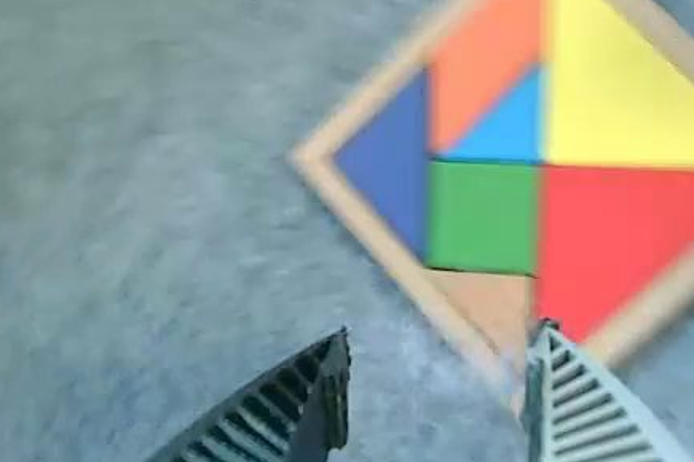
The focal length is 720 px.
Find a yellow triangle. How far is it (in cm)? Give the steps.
Position in the image: (621, 109)
Edge pixels: (568, 165), (667, 60)
Apparent size = √((667 − 568)² + (165 − 60)²) = 144 px
Actual size ≈ 4.5 cm
Distance from the camera = focal length × actual size ÷ apparent size = 720 × 4.5 ÷ 144 = 22.5 cm
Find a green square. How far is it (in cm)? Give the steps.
Position in the image: (484, 204)
Edge pixels: (480, 270), (485, 165)
Apparent size = √((485 − 480)² + (270 − 165)²) = 105 px
Actual size ≈ 3.5 cm
Distance from the camera = focal length × actual size ÷ apparent size = 720 × 3.5 ÷ 105 = 24.0 cm
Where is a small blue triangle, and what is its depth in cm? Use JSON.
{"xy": [508, 133], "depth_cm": 23.7}
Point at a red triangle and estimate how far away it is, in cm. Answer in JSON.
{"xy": [615, 228], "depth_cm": 22.5}
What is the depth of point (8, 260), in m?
0.290
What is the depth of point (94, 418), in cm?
27.4
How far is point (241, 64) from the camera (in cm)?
27.2
